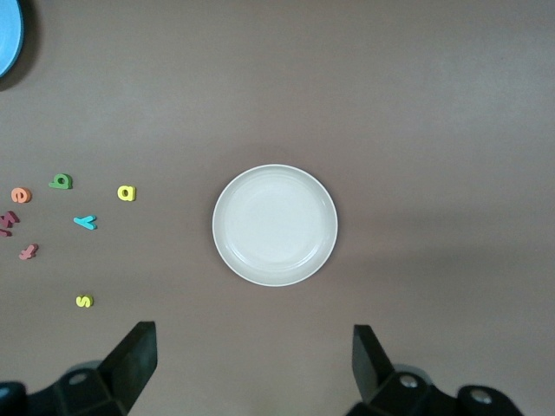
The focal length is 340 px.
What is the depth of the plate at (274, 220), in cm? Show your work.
Physical size ≈ 19.9 cm
Opposite edges: (212, 225), (337, 225)
Apparent size = 337 - 212 = 125 px
Distance from the camera = focal length * physical size / apparent size = 340 * 19.9 / 125 = 54.1 cm
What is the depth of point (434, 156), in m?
0.54
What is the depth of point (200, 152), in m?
0.54
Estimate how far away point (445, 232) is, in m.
0.56
